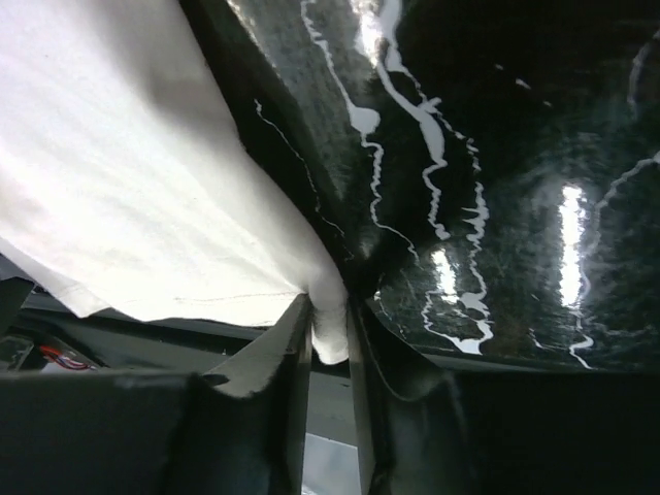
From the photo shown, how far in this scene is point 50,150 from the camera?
0.419 feet

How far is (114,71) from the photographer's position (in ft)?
0.300

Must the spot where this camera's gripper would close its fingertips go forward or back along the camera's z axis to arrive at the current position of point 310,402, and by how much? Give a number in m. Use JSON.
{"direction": "forward", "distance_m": 0.117}

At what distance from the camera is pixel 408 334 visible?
0.158 meters

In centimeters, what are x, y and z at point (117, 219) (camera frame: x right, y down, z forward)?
(-8.0, -1.2, 14.7)

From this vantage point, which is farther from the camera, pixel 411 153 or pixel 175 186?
pixel 175 186

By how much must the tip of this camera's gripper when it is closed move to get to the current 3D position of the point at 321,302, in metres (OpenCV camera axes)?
(-0.003, -0.002, -0.011)

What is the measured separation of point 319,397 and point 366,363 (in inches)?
6.99

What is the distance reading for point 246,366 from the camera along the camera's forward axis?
0.268 feet

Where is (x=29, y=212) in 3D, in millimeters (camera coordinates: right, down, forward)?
(-121, -16, 159)

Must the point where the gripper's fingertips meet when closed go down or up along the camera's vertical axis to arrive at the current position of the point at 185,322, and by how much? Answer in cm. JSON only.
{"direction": "down", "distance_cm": 2.5}

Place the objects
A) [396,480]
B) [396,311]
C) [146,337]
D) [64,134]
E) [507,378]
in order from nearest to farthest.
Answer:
[507,378] < [396,480] < [64,134] < [396,311] < [146,337]

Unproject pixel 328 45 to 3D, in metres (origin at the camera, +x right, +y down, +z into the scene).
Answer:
(-0.001, -0.042, 0.082)

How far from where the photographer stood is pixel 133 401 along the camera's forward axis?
3.3 cm

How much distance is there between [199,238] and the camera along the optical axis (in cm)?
14.0

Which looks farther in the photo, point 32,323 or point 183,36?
point 32,323

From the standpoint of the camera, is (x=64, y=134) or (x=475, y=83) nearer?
(x=475, y=83)

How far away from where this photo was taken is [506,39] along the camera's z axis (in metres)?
0.069

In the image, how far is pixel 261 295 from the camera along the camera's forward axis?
15.5 cm

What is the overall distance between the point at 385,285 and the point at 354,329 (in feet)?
0.093

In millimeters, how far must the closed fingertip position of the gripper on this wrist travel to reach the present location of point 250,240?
40

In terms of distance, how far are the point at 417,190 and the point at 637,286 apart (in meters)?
0.060

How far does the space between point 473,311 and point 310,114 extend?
0.081m

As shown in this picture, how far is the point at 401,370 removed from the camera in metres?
0.080

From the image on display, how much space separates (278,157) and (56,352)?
0.448 meters

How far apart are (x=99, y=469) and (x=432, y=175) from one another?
8.6cm

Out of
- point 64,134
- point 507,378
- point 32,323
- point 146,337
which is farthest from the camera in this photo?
point 32,323
